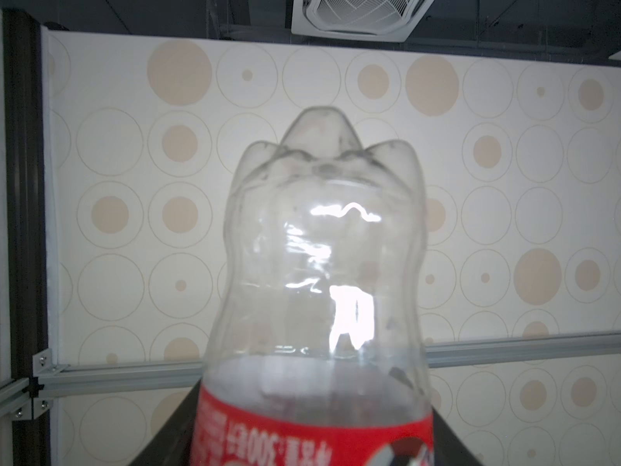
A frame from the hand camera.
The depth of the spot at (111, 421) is 42.7 centimeters.
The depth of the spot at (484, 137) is 49.7 centimeters.
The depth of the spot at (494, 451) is 52.2 centimeters.
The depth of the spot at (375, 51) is 46.9 centimeters.
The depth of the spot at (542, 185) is 51.5 centimeters.
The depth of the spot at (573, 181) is 52.4 centimeters.
